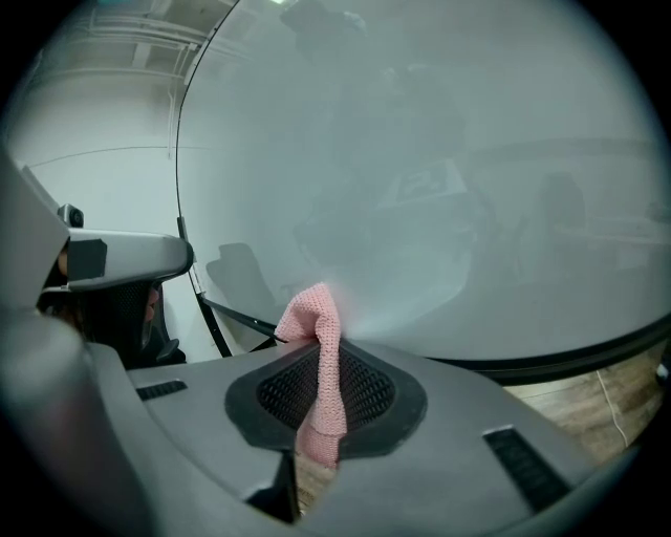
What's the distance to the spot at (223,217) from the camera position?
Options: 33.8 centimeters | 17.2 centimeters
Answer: 17.2 centimeters
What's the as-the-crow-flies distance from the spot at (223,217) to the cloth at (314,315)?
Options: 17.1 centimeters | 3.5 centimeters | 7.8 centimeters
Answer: 17.1 centimeters
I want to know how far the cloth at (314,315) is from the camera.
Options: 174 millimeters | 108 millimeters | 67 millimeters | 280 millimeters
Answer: 108 millimeters
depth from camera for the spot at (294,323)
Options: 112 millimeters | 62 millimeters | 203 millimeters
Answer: 112 millimeters
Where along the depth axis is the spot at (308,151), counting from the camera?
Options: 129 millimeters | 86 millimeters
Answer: 86 millimeters
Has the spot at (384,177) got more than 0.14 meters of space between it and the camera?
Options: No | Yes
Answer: No
